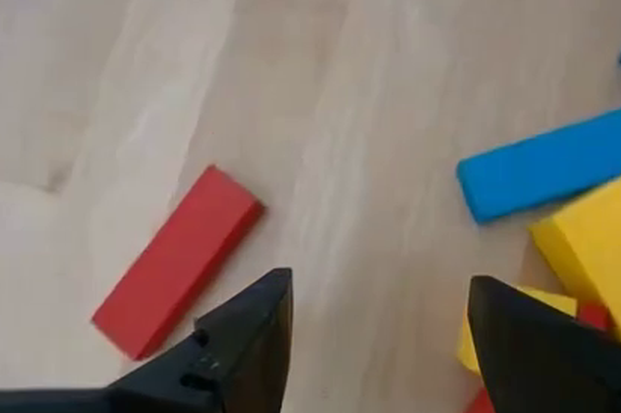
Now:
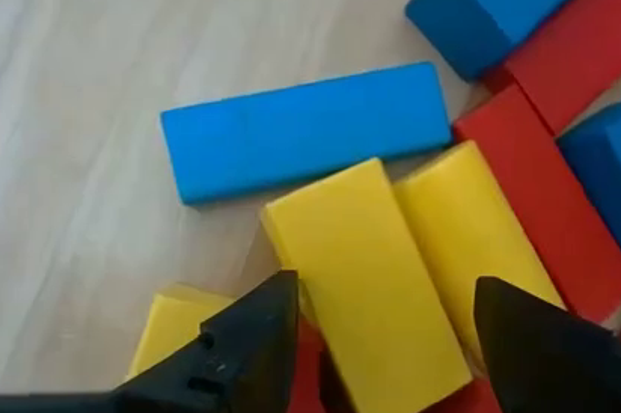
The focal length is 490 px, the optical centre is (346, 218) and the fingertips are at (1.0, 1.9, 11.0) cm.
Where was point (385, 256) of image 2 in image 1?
out of view
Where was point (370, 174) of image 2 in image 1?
out of view
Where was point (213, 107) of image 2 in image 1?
[495, 155]
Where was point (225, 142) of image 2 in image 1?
[506, 177]
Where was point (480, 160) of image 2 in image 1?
out of view
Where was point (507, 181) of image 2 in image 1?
out of view
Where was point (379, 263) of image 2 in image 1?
out of view
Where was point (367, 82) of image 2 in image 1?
[605, 121]
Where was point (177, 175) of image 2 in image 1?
[471, 204]
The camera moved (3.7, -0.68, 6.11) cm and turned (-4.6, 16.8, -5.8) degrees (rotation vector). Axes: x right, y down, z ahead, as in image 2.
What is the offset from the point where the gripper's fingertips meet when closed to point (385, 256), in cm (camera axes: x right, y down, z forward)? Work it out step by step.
Same point in image 1: out of view, so can't triangulate
Estimated depth ≈ 11.5 cm
Right of the camera = (x − centre x) × depth / focal length = (385 − 346) × 11.5 / 490 = 0.9 cm
Down from the camera = (y − centre y) × depth / focal length = (256 − 218) × 11.5 / 490 = 0.9 cm
Offset = (right, down, depth) − fingertips = (0.9, 0.9, 11.5) − (1.0, 1.9, 11.0) = (-0.1, -1.0, 0.5) cm
If I closed now, would that point be between the fingertips? maybe
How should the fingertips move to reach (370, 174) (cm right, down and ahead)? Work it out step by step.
Same point in image 1: out of view, so can't triangulate
Estimated depth ≈ 11.5 cm
Right of the camera = (x − centre x) × depth / focal length = (370 − 346) × 11.5 / 490 = 0.6 cm
Down from the camera = (y − centre y) × depth / focal length = (174 − 218) × 11.5 / 490 = -1.0 cm
Offset = (right, down, depth) − fingertips = (0.6, -1.0, 11.5) − (1.0, 1.9, 11.0) = (-0.4, -2.9, 0.5) cm
If I closed now, would that point be between the fingertips? no
